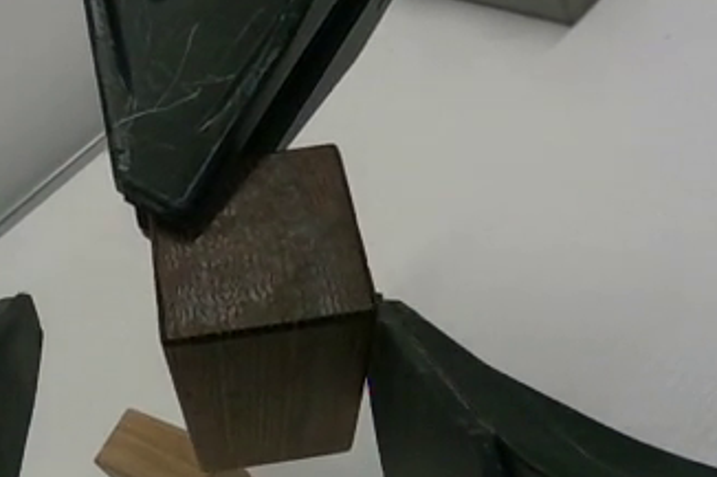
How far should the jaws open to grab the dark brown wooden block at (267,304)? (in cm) approx. 2.9 centimeters
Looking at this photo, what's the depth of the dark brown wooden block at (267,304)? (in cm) approx. 11.9 centimeters
